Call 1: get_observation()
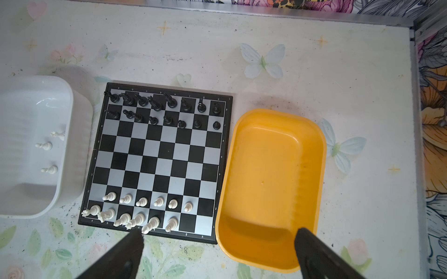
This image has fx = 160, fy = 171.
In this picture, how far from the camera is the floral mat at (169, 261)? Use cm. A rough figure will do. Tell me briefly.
Approximately 32 centimeters.
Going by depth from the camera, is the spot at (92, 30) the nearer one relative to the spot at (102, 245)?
Nope
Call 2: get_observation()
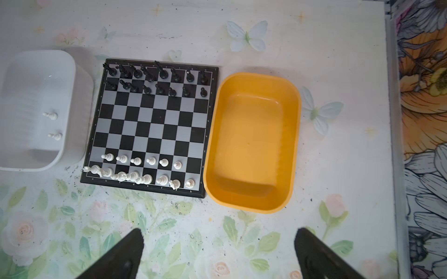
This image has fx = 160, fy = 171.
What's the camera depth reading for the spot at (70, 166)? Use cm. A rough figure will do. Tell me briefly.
37 centimeters from the camera.
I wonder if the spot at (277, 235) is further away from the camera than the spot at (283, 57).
Nope
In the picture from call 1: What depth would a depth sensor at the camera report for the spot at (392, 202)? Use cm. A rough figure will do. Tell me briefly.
32 centimeters or so.
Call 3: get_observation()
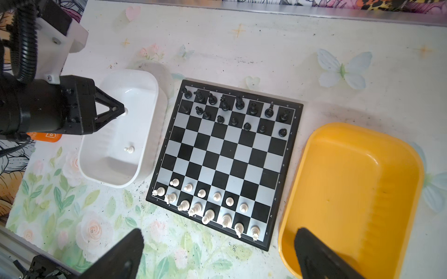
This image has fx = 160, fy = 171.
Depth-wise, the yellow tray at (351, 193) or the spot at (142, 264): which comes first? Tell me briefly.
Looks like the yellow tray at (351, 193).
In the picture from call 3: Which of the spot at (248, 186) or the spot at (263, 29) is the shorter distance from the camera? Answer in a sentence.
The spot at (248, 186) is closer.
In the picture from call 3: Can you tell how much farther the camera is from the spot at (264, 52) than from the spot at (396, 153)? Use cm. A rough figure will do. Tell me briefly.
12 centimeters farther.
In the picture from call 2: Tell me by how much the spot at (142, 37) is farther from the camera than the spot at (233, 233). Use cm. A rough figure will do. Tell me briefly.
Close to 8 centimeters.
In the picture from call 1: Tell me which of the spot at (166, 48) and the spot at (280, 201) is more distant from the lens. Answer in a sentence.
The spot at (166, 48) is the farther one.
